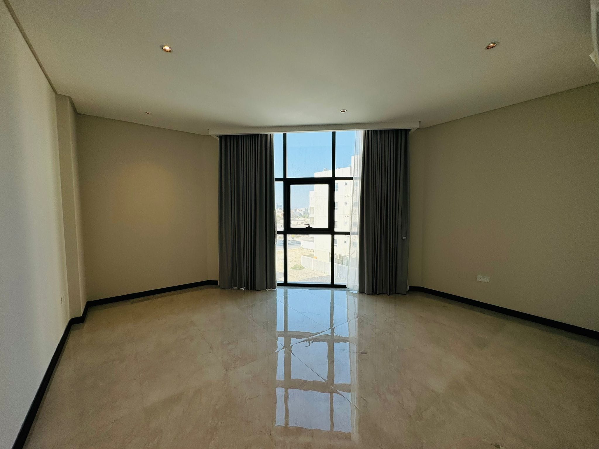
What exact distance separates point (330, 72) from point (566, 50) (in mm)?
1852

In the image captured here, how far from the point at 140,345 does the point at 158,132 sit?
3.01 metres

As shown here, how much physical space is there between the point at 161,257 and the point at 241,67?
3124mm

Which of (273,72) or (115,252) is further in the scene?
(115,252)

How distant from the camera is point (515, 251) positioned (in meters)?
3.08

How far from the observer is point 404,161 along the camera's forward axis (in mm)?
3818

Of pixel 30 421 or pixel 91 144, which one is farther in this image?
pixel 91 144

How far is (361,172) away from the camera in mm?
3908

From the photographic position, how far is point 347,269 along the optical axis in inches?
165

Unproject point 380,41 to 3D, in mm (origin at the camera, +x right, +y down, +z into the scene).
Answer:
(603, -1358, 1821)

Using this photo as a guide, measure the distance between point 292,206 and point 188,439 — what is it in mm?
3282

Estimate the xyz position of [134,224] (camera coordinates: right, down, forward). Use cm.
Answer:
(-246, -1, 367)

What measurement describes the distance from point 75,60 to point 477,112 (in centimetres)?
441

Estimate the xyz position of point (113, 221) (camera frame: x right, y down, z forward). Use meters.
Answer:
(-2.66, -0.04, 3.51)

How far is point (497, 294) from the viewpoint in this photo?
10.8 ft

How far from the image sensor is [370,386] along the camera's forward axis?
1.93 metres

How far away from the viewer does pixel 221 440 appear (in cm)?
148

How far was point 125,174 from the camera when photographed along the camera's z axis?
3.55m

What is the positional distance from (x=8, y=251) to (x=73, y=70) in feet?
5.64

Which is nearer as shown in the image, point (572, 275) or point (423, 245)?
point (572, 275)

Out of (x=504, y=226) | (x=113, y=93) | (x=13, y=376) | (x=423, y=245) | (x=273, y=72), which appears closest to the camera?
(x=13, y=376)

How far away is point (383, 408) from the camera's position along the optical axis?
5.64ft

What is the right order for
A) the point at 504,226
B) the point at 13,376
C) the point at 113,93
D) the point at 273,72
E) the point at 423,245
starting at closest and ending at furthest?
the point at 13,376, the point at 273,72, the point at 113,93, the point at 504,226, the point at 423,245
